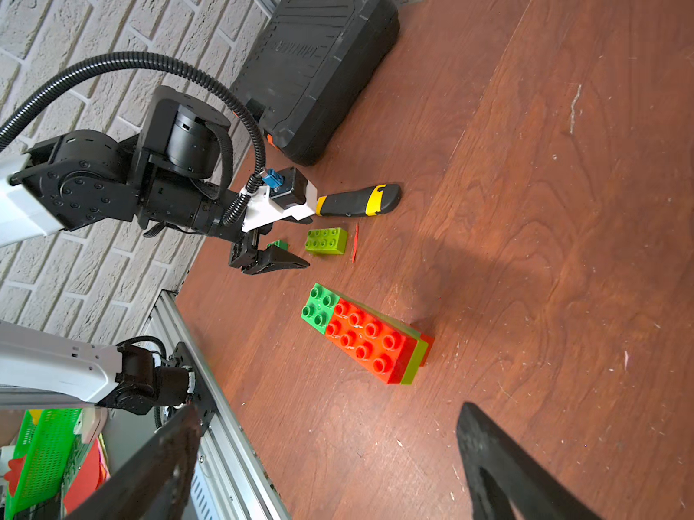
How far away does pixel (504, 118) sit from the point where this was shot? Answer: 338 millimeters
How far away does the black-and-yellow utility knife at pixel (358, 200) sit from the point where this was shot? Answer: 407 millimeters
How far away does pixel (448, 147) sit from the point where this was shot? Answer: 368 millimeters
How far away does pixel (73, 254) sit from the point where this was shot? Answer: 580 millimeters
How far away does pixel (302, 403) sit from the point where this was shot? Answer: 389 millimeters
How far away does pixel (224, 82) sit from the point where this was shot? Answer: 670 millimeters
